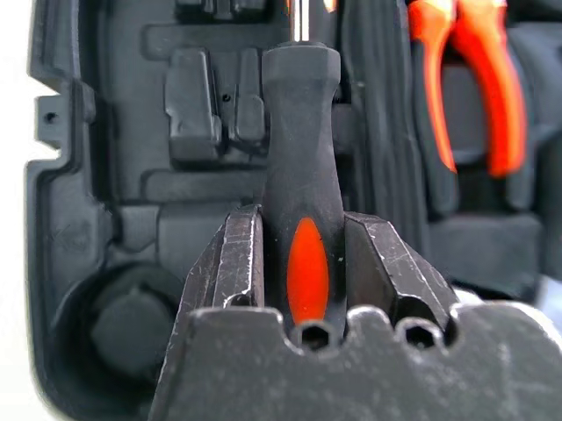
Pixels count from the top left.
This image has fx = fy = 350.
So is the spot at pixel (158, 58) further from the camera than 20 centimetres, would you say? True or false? False
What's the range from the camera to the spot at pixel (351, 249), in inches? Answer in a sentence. From the lens, the spot at pixel (351, 249) is about 3.3 inches away.
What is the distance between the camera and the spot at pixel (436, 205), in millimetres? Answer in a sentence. The distance between the lens and the spot at pixel (436, 205) is 146 millimetres.
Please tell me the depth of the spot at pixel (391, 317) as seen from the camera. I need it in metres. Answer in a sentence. From where the picture was taken, the spot at pixel (391, 317) is about 0.060 metres away.
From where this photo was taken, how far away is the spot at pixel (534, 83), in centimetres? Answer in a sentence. Relative to the camera, the spot at pixel (534, 83) sits at a depth of 15.7 centimetres.
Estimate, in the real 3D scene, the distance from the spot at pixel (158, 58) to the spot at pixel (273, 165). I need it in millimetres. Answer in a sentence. Measured point to point, the spot at pixel (158, 58) and the spot at pixel (273, 165) are 106 millimetres apart.
